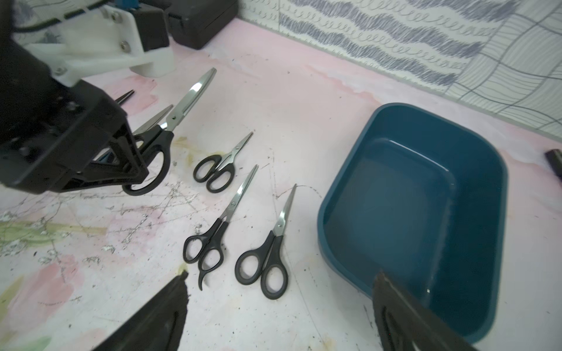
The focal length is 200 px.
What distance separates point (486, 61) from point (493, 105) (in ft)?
0.288

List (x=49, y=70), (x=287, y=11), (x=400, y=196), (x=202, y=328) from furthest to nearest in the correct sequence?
(x=287, y=11), (x=400, y=196), (x=202, y=328), (x=49, y=70)

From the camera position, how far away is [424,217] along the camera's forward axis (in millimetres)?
266

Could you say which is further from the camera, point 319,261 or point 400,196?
point 400,196

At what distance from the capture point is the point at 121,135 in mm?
145

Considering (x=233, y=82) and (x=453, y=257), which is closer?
(x=453, y=257)

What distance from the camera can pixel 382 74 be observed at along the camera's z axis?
1.472ft

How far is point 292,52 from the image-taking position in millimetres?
448

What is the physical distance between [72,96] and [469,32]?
0.527 metres

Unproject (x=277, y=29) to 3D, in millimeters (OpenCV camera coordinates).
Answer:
(-2, -347, 515)

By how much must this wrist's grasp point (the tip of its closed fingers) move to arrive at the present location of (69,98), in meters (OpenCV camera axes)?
(-0.124, -0.091, 0.020)

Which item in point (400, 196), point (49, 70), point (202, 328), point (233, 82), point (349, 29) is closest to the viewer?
point (49, 70)

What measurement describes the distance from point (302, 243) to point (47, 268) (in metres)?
0.309

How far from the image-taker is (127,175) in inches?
6.78

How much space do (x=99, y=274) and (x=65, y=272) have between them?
4.0 cm

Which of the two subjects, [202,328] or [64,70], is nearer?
[64,70]

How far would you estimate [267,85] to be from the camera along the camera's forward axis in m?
0.395

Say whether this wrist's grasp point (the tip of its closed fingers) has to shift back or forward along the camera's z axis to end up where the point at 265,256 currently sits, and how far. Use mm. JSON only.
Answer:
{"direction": "forward", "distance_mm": 143}

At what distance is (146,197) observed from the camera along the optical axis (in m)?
0.280

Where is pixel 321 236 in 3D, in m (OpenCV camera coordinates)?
(0.043, 0.059, 0.192)

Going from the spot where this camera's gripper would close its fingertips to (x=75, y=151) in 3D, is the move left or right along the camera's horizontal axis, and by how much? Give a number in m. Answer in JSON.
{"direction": "left", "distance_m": 0.117}

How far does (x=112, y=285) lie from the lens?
22.8 cm

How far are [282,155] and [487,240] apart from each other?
254 mm

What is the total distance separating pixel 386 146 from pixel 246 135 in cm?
23.2

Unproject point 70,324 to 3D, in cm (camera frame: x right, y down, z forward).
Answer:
(-22.2, 15.3, 21.1)

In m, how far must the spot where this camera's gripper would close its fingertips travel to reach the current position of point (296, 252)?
0.161

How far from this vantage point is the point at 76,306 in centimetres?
21.8
